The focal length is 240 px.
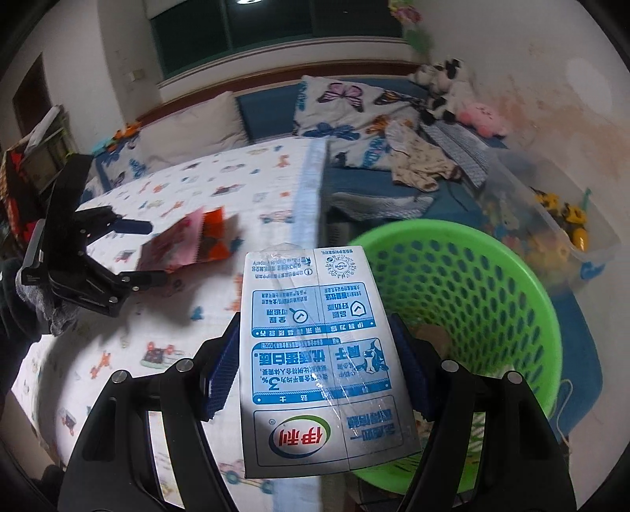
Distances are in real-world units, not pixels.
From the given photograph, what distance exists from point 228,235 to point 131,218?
28.2 cm

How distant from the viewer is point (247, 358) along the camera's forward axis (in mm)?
85

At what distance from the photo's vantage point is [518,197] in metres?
0.43

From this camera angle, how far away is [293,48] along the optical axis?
1297 mm

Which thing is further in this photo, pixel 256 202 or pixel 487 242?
pixel 256 202

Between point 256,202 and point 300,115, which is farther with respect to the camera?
point 300,115

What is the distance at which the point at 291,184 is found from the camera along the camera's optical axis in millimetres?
362

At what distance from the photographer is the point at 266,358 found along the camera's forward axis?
8.5 cm

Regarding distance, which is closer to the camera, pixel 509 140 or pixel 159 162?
pixel 509 140

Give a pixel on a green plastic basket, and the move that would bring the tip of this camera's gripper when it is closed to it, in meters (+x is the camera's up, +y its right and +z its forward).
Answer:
[492,307], offset (-0.032, 0.225, 0.117)

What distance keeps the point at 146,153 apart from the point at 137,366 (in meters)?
1.29

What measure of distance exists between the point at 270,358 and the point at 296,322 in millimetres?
19

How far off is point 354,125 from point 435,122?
391mm

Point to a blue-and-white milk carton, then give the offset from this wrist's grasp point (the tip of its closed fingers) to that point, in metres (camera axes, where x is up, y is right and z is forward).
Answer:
[319,366], offset (-0.006, 0.000, -0.045)

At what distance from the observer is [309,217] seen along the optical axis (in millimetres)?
301

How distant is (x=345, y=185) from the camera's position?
2.918 feet

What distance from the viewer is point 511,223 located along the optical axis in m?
0.48

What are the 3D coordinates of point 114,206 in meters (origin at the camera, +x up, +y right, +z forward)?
(0.123, -0.519, 0.452)

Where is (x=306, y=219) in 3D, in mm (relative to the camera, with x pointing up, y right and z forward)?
(43, -13, 299)
